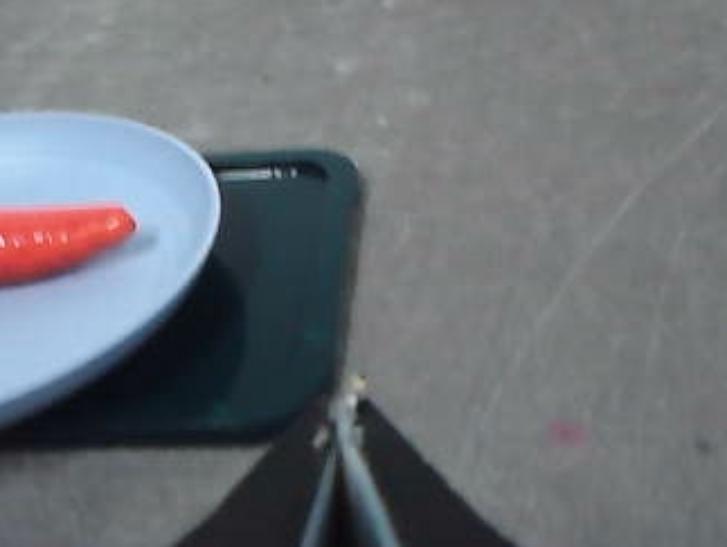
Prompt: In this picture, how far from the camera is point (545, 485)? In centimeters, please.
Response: Around 28.7 centimeters

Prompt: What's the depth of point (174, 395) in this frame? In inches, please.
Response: Around 12.5 inches

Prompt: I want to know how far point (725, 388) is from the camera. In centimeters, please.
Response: Around 31.1 centimeters

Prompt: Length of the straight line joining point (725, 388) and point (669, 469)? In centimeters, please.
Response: Around 3.9 centimeters

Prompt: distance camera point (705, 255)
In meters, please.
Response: Around 0.363 meters

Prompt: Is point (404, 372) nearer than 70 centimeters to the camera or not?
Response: Yes

